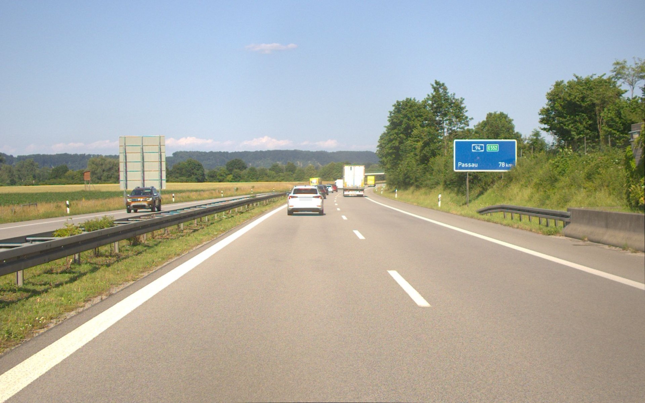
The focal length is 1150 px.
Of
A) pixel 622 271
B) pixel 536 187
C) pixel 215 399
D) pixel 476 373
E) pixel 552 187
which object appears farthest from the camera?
pixel 536 187

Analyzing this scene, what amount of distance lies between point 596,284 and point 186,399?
10939mm

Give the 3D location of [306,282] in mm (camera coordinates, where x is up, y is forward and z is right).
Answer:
(-1283, 17439, -202)

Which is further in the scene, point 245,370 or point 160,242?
point 160,242

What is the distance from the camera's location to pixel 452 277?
1838 centimetres

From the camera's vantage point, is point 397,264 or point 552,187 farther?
point 552,187

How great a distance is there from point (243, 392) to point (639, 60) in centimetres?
4993

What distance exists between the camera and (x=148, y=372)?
920cm

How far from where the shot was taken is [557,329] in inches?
478

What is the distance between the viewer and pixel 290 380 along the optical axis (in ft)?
29.0

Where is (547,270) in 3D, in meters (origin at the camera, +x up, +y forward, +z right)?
(-1.27, 20.21, 3.99)

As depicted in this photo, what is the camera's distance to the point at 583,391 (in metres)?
8.52

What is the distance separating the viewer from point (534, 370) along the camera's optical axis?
31.2 ft

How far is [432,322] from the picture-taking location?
12.5 metres

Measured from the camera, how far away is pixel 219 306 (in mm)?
14051

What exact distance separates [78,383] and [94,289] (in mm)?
7175

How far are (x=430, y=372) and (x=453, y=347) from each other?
1.37 meters

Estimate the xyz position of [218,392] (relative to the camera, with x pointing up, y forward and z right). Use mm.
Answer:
(-1413, 8377, -743)

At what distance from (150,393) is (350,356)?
238 cm

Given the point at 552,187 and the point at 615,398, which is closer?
the point at 615,398

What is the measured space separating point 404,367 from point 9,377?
3.15 metres

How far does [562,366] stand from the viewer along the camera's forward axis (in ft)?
31.7

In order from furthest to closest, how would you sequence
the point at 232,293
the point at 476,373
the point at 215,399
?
the point at 232,293, the point at 476,373, the point at 215,399
